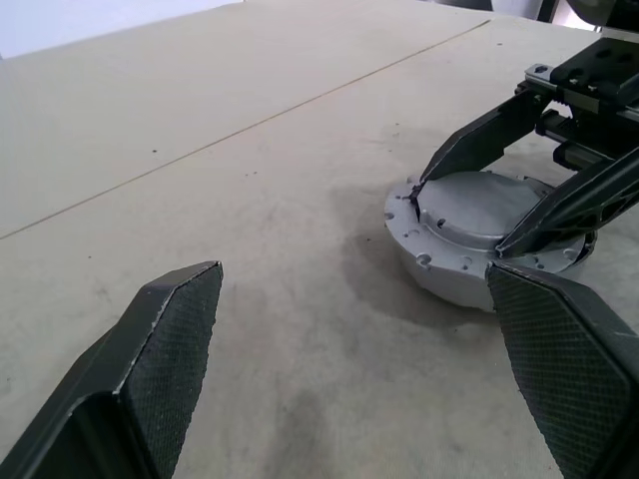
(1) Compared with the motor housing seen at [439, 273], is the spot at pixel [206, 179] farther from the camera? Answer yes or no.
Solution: yes
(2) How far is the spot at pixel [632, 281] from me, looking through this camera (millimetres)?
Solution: 205 millimetres
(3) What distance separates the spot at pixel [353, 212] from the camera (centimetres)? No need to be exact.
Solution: 25 centimetres
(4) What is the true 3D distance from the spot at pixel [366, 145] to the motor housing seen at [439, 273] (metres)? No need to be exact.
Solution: 0.17 metres
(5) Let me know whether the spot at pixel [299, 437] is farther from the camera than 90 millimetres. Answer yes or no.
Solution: yes
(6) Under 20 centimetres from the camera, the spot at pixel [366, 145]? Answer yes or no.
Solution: no
